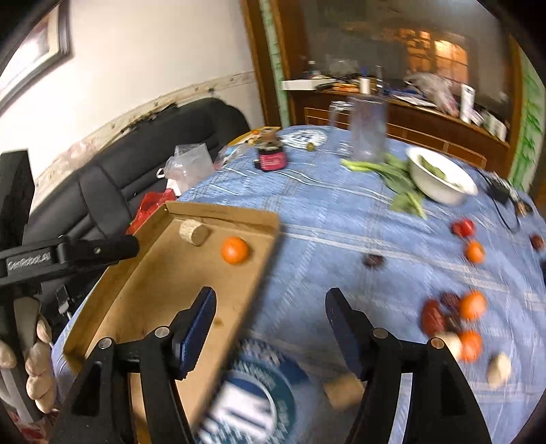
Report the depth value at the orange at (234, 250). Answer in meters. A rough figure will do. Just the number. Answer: 0.24
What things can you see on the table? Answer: Brown box, small jar, clear pitcher, white bowl, leafy greens, orange and red round items
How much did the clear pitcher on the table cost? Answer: I can't tell the pitcher's price from this photo.
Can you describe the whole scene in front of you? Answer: I see an indoor room with a table covered by a blue patterned cloth, where a brown open box and various round, produce-like items are laid out. Further back on the table are a small jar, a clear pitcher and a white bowl with something green in it. A black sofa is on the left, and a wooden cabinet with things on top stands at the back.
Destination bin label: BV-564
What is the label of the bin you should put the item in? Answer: The destination bin label is BV-564.
